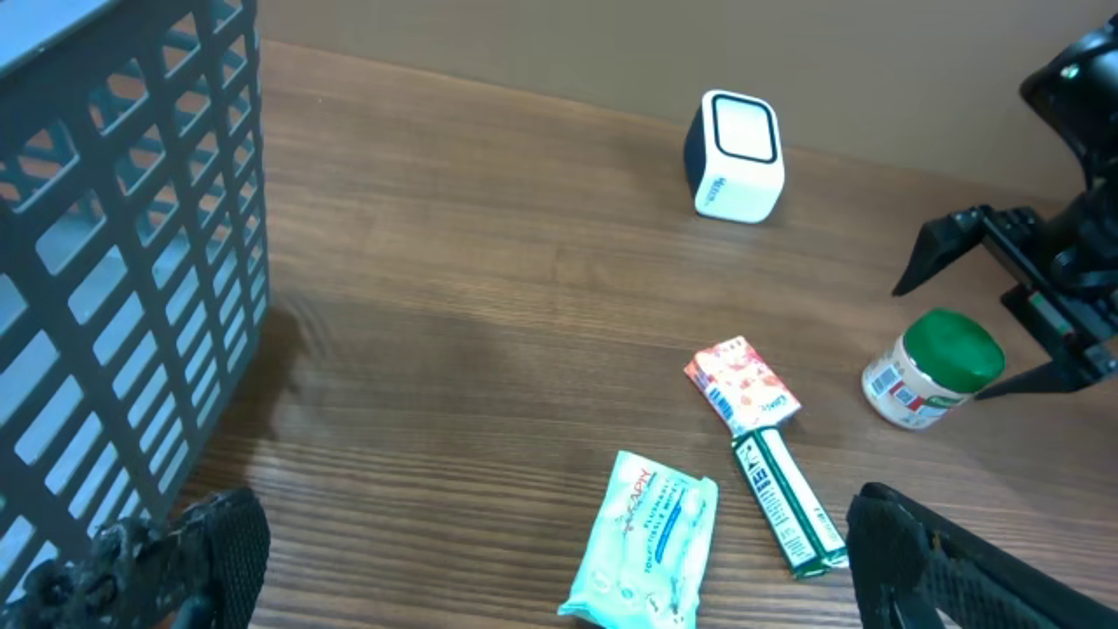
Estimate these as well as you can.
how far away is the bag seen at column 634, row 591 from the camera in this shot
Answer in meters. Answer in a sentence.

The bag seen at column 634, row 591 has a depth from the camera of 0.307 m.

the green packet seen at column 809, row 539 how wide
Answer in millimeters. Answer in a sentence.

Width-wise, the green packet seen at column 809, row 539 comes in at 33 mm.

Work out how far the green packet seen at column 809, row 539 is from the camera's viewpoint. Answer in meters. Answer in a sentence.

The green packet seen at column 809, row 539 sits 0.356 m from the camera.

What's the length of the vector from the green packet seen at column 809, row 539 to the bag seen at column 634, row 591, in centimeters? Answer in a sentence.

In the real scene, the green packet seen at column 809, row 539 and the bag seen at column 634, row 591 are separated by 12.7 cm, point to point.

